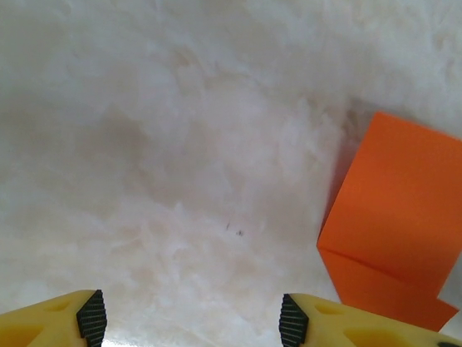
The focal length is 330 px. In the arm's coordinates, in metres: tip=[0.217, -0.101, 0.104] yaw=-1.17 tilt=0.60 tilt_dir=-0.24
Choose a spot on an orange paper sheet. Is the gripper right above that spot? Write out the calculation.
Orange paper sheet: at (394, 220)
Going straight down, the gripper lands at: (128, 253)
Gap right in the image ≈ 0.178 m
Gap up in the image ≈ 0.016 m
Image right, in the arm's axes = (cos(yaw), sin(yaw)) = (cos(-1.17), sin(-1.17)) = (0.390, -0.921)
Image up, in the arm's axes = (-sin(yaw), cos(yaw)) = (0.921, 0.390)
Move = gap right × image right + gap up × image up = 0.178 × (0.390, -0.921) + 0.016 × (0.921, 0.390) = (0.084, -0.158) m
New position = tip + move = (0.217, -0.101) + (0.084, -0.158) = (0.301, -0.259) m
Length of the move = √(0.084² + (-0.158)²) = 0.179 m
Lined up (within 0.02 m)? 0.179 ≥ 0.02, so no
